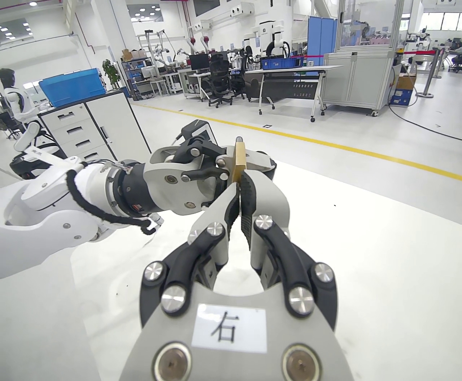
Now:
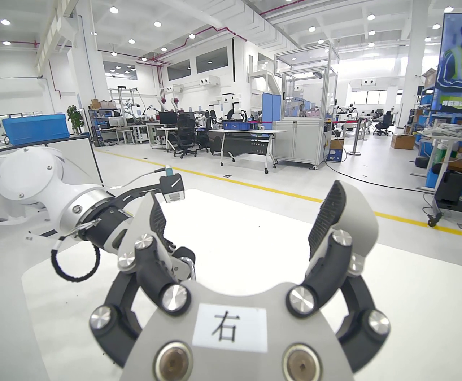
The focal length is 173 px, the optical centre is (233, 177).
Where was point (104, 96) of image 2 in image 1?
[133, 45]
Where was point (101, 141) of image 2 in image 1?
[138, 94]
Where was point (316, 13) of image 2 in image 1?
out of view
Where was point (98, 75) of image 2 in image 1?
[124, 22]
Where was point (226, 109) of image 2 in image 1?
[265, 42]
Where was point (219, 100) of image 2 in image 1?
[257, 31]
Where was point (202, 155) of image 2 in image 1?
[238, 103]
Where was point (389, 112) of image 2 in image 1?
out of view
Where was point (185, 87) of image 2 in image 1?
[214, 22]
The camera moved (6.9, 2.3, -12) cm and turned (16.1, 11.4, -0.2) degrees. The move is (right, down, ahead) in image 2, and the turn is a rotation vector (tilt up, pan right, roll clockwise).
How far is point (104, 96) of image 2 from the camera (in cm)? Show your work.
In image 1: (133, 45)
Lens distortion: too large to triangulate
Depth ≈ 505.0 cm
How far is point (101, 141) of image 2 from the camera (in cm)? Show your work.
In image 1: (138, 94)
Lens distortion: too large to triangulate
Depth ≈ 560.8 cm
